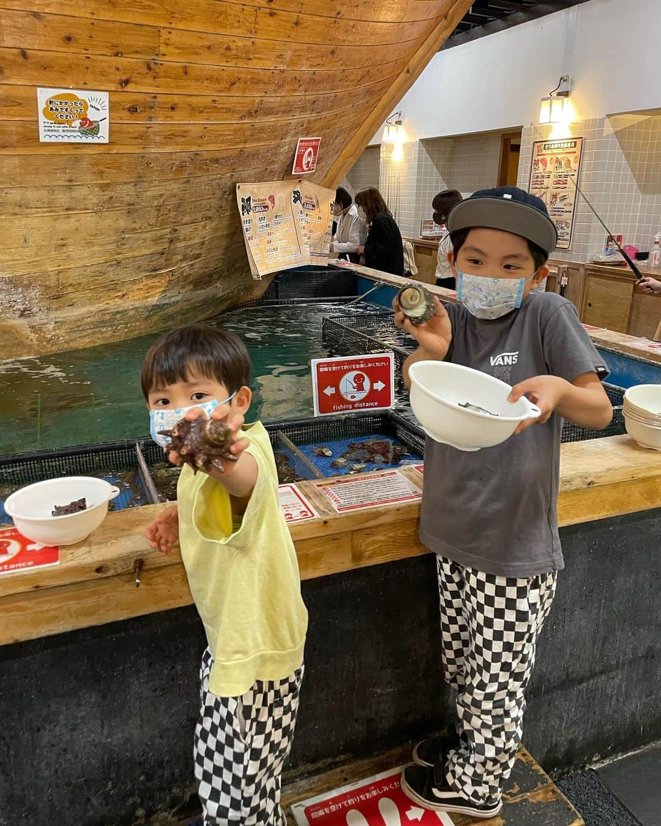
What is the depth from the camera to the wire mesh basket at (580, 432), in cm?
247.7
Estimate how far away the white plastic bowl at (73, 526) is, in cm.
133.6
